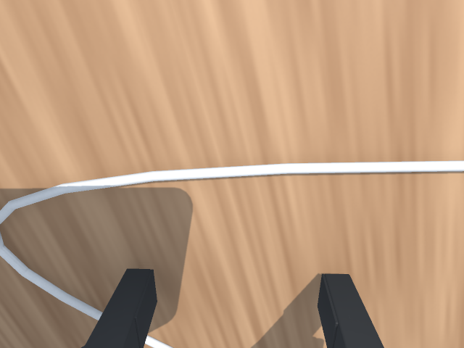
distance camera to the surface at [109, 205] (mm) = 111
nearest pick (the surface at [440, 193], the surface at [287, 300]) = surface at [440, 193]
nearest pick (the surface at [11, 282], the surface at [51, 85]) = surface at [51, 85]
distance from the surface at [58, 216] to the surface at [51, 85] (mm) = 43
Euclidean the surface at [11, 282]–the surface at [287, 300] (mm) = 99
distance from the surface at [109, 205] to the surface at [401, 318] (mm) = 110
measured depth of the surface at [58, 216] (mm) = 114
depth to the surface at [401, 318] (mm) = 129
